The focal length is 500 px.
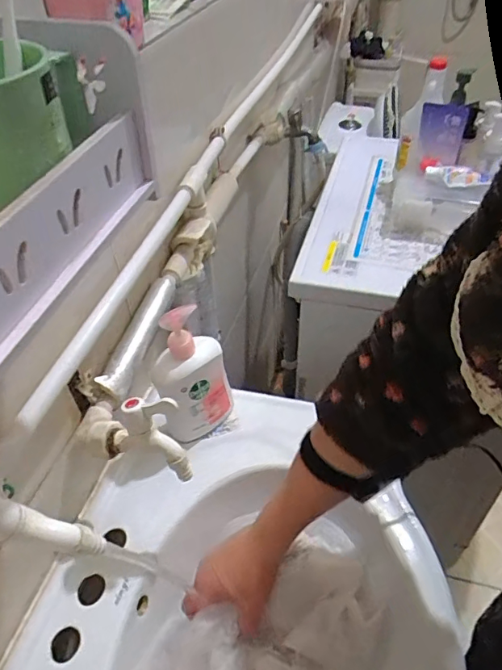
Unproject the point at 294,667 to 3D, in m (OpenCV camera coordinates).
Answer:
(0.046, 0.347, 0.522)

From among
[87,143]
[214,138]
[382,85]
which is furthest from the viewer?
[382,85]

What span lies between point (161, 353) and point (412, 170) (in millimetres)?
579

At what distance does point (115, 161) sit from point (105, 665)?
474mm

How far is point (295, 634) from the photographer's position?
54.1 cm

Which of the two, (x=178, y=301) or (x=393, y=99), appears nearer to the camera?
(x=178, y=301)

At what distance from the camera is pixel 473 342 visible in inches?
10.77

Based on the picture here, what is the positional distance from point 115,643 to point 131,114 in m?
0.50

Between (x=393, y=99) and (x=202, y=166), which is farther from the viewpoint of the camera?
(x=393, y=99)

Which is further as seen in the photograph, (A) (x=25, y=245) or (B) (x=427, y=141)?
(B) (x=427, y=141)

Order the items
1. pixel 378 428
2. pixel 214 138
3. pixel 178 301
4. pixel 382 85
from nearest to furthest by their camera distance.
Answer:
1. pixel 378 428
2. pixel 178 301
3. pixel 214 138
4. pixel 382 85

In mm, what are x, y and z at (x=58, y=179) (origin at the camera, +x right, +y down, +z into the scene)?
(-104, -84, 271)

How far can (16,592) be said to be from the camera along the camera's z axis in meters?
0.51

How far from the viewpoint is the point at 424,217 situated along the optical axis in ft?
2.88

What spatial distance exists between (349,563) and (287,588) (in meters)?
0.08

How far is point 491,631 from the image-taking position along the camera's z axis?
2.666 feet

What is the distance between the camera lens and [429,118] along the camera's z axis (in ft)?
2.90

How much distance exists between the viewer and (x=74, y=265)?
0.969ft

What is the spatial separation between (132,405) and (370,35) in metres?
2.29

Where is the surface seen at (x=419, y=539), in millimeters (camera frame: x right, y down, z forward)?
(189, 230, 561)

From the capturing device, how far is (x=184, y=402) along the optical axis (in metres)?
0.62

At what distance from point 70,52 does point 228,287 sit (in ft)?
2.99

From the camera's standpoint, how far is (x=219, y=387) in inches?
25.56
